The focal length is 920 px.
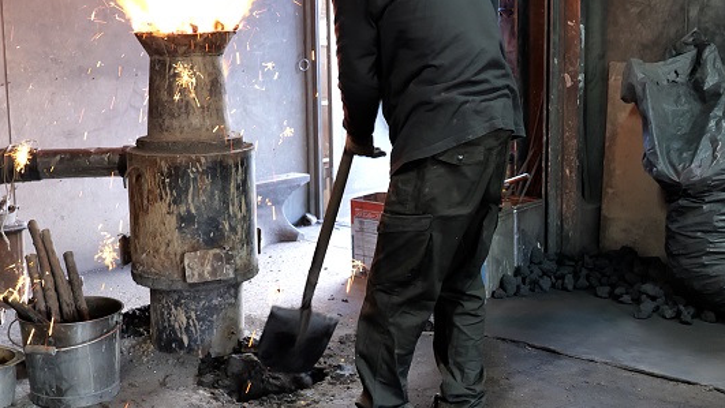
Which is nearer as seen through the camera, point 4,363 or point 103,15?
point 4,363

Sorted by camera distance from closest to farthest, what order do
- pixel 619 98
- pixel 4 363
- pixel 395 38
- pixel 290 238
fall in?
1. pixel 395 38
2. pixel 4 363
3. pixel 619 98
4. pixel 290 238

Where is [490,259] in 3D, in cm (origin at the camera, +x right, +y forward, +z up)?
(73, 533, -32)

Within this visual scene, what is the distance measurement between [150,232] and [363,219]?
1.46 meters

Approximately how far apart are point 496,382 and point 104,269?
310cm

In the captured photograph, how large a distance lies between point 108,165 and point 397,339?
6.08ft

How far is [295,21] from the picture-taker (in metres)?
7.09

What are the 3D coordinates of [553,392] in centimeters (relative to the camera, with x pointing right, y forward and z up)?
(82, 408, -81)

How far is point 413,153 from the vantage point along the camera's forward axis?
3260mm

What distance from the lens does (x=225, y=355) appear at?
439 centimetres

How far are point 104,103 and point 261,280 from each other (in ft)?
5.23

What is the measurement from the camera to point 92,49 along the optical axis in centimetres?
592

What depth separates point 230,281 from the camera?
4.37 meters

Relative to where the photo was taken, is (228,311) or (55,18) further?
(55,18)

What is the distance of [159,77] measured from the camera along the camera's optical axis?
421 centimetres

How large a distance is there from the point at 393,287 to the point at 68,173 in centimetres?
204

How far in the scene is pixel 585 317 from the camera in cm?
503

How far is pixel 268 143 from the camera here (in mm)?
7044

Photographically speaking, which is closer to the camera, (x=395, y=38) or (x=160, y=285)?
(x=395, y=38)

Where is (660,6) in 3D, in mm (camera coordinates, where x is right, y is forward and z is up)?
(1746, 5484, 1168)

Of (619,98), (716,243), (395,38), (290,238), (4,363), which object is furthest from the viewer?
(290,238)

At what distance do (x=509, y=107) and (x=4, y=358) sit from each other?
2.43 metres

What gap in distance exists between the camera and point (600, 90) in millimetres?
5786
